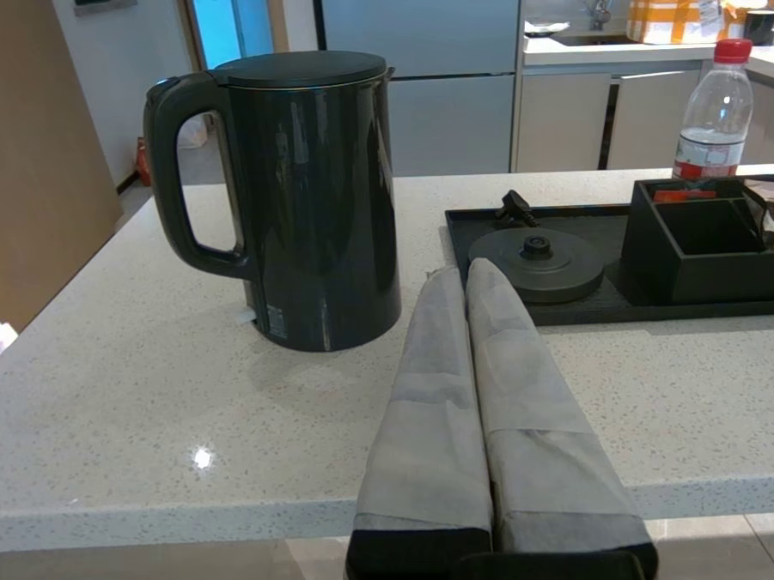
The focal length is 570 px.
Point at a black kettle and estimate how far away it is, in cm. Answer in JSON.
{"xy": [298, 101], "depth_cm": 38.9}
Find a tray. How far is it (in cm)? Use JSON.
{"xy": [619, 303], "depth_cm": 55.7}
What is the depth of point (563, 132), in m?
2.15
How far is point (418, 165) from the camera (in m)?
2.12
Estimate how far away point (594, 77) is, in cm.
204.7
